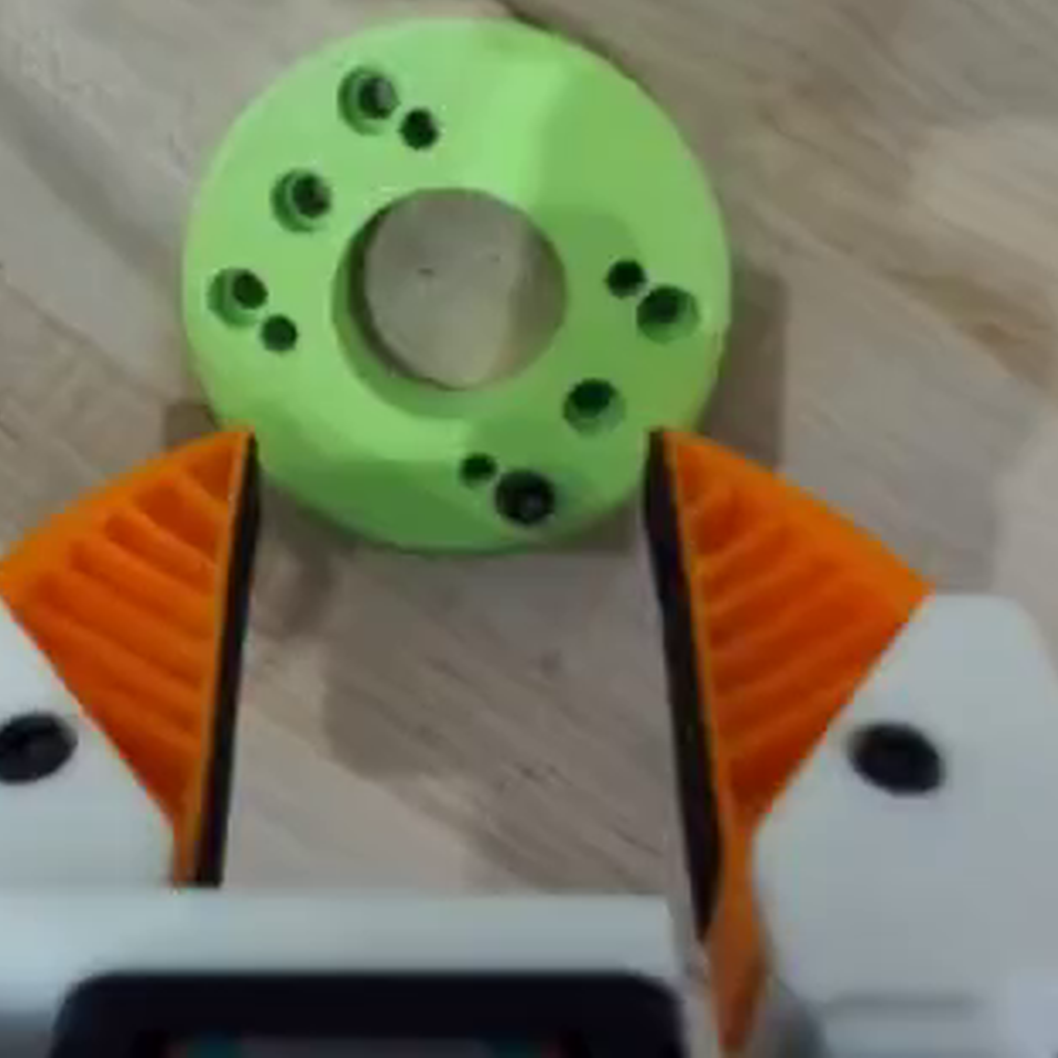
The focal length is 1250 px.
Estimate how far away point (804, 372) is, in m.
0.220
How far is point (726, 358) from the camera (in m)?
0.221
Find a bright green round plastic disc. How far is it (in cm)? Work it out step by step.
Location: (437, 103)
Endpoints: (182, 285), (726, 285)
Span in pixels = 726 - 182 = 544 px
True span ≈ 8.8 cm
Distance from the camera = focal length × true span / span in pixels = 1250 × 8.8 / 544 = 20.2 cm
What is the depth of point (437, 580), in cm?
23.7
